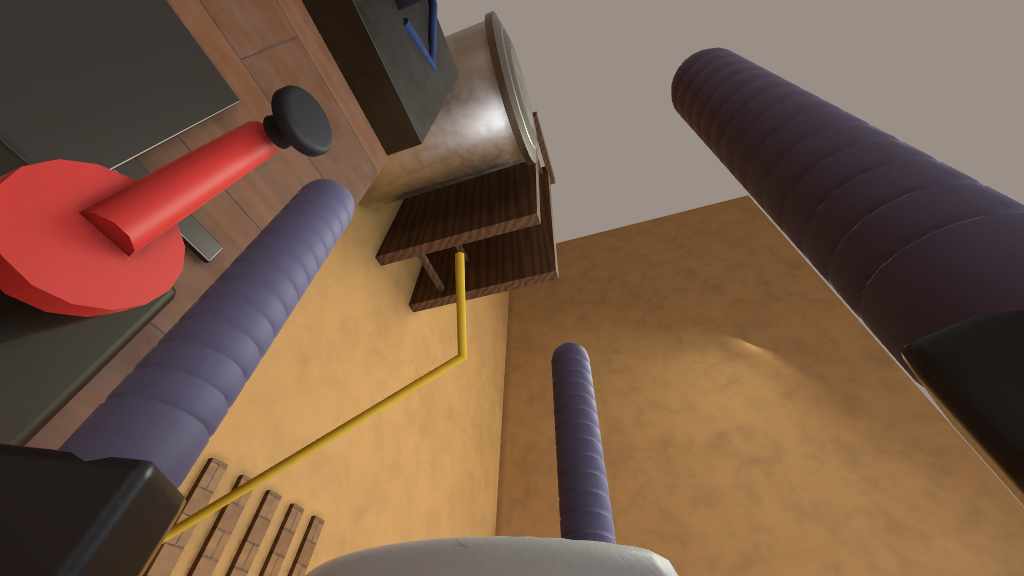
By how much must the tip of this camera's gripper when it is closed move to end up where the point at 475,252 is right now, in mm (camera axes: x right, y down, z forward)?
(-227, -194, 2219)

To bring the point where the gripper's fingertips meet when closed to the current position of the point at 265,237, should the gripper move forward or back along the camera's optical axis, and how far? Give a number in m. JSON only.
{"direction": "back", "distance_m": 0.042}

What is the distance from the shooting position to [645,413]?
9.521 ft

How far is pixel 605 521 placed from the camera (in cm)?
12.0

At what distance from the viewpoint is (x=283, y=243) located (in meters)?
0.097

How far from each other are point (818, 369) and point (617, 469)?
5.182ft

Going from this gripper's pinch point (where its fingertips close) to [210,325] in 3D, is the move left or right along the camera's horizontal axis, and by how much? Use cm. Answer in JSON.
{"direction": "left", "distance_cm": 6.4}

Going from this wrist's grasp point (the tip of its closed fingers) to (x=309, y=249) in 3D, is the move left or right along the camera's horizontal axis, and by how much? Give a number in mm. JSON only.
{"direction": "left", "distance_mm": 59}

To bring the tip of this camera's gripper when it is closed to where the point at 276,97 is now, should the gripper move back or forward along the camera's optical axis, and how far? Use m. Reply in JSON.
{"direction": "forward", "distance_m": 0.078}

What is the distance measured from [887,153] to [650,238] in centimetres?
459.8

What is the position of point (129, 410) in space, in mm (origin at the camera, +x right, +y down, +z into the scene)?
(-60, 19, 61)

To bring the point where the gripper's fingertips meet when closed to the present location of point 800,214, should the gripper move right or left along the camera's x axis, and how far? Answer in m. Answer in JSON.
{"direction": "right", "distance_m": 0.033}

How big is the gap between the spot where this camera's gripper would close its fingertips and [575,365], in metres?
0.061

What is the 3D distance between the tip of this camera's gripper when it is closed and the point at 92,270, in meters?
0.166

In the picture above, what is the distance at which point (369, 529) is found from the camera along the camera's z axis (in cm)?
150.9

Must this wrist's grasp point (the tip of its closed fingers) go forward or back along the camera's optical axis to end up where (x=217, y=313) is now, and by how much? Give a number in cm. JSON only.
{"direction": "back", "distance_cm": 6.2}

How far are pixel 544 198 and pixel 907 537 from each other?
2658mm

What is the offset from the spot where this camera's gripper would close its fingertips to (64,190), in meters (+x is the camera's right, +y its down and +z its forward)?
(-0.173, -0.016, 0.006)

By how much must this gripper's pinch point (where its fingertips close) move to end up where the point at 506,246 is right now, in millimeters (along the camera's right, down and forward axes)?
(-38, -224, 2156)

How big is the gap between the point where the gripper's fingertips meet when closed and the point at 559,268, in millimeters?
4387
